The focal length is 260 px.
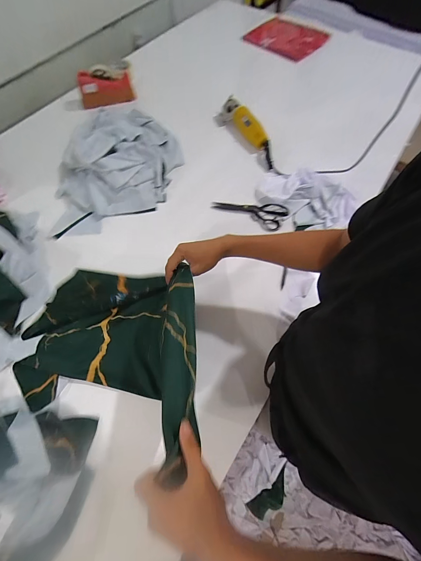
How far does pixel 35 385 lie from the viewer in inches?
22.61

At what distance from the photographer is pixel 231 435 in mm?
527

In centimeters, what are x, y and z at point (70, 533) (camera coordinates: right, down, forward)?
(-24.4, 44.0, 45.7)

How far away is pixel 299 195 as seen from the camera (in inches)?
31.56

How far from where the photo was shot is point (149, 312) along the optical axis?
0.576 m

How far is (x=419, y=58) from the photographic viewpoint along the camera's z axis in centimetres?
167.8

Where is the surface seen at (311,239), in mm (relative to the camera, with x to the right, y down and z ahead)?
(189, -76, 490)

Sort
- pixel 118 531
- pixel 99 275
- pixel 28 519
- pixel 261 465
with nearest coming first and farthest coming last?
pixel 28 519
pixel 118 531
pixel 99 275
pixel 261 465

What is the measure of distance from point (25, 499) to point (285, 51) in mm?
1867

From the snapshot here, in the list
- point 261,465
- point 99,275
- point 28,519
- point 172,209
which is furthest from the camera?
point 261,465

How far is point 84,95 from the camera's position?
1.021 m

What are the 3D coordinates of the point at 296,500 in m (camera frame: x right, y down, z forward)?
(0.372, 0.947, 1.130)

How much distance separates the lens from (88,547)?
0.458 metres

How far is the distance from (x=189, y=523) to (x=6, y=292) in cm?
61.3

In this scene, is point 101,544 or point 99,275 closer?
point 101,544

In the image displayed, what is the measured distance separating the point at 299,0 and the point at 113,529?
2.643m

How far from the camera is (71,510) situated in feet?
1.525

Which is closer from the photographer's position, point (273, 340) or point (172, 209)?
point (273, 340)

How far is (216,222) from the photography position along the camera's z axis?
0.786 metres

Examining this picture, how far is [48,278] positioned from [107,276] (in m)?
0.149

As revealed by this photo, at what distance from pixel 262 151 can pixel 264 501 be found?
55.72 inches

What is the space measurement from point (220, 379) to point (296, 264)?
297 mm

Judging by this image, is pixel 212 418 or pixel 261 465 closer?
pixel 212 418
